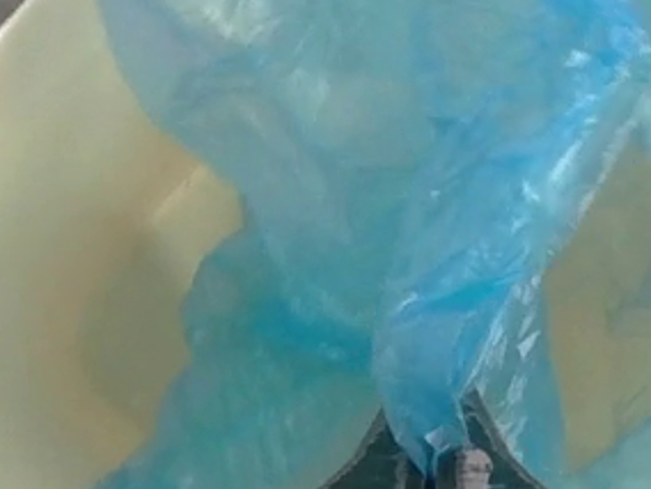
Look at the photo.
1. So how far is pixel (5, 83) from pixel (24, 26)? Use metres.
0.012
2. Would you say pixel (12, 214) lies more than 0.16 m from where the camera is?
Yep
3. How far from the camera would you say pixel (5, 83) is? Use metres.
0.200
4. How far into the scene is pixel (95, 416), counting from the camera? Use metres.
0.210
